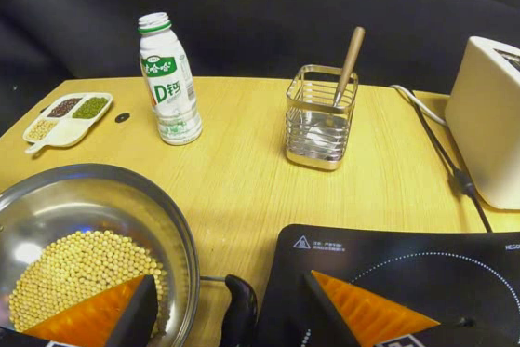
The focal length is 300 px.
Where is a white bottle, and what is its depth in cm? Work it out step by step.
Pixel: (168, 78)
Edge pixels: (146, 84), (191, 72)
Span in the image = √((191 - 146)² + (84 - 72)²) = 47 px
Real span ≈ 6.0 cm
Distance from the camera = focal length × real span / span in the image = 300 × 6.0 / 47 = 38.3 cm
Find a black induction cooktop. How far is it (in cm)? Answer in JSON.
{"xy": [446, 264], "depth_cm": 18.3}
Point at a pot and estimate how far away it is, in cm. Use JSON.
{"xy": [64, 199], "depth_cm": 27.5}
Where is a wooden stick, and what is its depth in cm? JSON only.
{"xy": [351, 61], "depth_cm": 35.0}
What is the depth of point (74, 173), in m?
0.270
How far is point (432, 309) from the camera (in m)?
0.156
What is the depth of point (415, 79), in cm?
60.8
